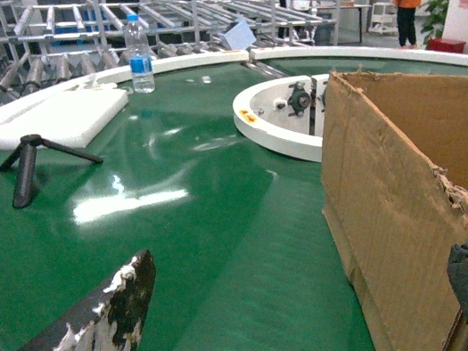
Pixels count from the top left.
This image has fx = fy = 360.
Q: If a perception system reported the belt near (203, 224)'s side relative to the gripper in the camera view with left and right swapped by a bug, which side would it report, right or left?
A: Right.
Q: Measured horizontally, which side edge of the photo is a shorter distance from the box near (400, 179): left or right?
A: Right.
